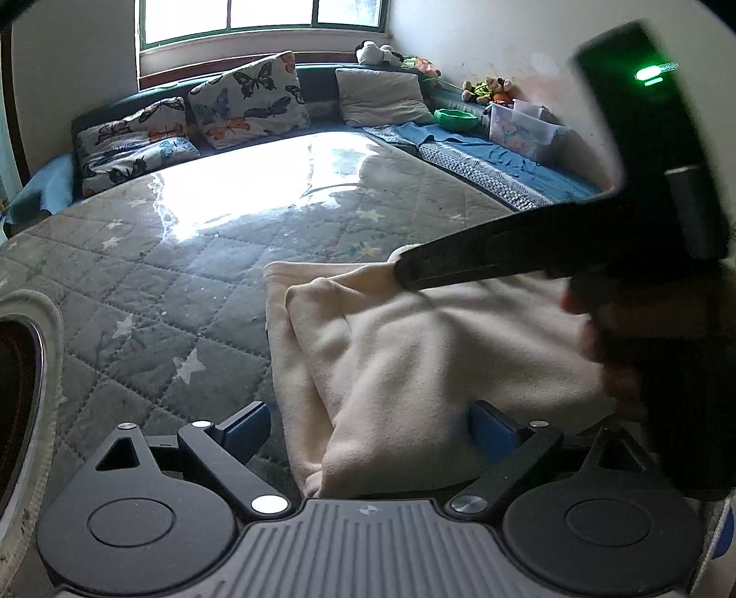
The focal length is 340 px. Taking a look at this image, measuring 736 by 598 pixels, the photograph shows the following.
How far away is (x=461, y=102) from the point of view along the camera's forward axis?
1859mm

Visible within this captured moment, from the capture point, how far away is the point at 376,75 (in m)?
1.743

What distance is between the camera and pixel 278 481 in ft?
0.465

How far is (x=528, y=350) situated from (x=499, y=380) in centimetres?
2.7

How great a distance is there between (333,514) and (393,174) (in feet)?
1.343

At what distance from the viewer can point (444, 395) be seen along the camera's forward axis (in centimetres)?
14.0

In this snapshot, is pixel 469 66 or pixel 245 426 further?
pixel 469 66

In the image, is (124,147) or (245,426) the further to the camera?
(124,147)

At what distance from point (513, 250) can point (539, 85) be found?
2.202 m

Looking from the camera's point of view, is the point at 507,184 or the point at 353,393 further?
the point at 507,184

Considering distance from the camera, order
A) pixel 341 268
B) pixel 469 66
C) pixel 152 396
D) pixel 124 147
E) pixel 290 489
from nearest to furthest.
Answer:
pixel 290 489
pixel 152 396
pixel 341 268
pixel 124 147
pixel 469 66

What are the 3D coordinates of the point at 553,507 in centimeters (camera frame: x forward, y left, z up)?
(5.5, -3.7, -3.7)

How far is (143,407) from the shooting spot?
15.6 cm

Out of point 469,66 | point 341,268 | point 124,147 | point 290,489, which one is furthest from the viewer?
point 469,66

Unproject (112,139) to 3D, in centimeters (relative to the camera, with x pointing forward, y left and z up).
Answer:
(113.6, 127.8, 91.6)

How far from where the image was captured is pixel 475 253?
130 mm

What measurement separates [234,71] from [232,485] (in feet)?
6.529

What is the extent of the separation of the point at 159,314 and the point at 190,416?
0.299 ft

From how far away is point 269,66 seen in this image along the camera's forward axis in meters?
1.410

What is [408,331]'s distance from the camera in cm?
16.8

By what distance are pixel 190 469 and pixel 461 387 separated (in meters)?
0.113

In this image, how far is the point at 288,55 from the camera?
4.693 feet

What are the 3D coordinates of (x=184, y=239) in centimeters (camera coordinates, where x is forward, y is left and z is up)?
(27.2, 16.9, 7.7)
